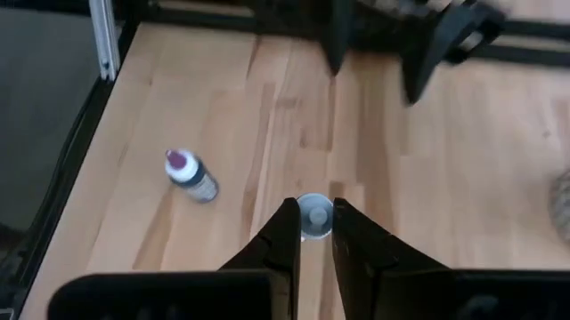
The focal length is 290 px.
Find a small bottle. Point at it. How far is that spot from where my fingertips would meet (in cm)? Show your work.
Where the fingertips would meet: at (315, 210), depth ≈ 10.9 cm
Small bottle: at (191, 177), depth ≈ 27.4 cm
Ahead = object depth - fingertip depth = 27.4 - 10.9 = 16.5 cm
Right of the fingertips ≈ -10.2 cm
Down from the fingertips ≈ -0.3 cm
Distance = sqrt(ahead^2 + right^2 + down^2) = sqrt(16.5^2 + (-10.2)^2 + (-0.3)^2) = 19.4 cm
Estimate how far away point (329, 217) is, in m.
0.107
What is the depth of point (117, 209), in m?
0.345
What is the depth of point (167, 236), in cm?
33.6
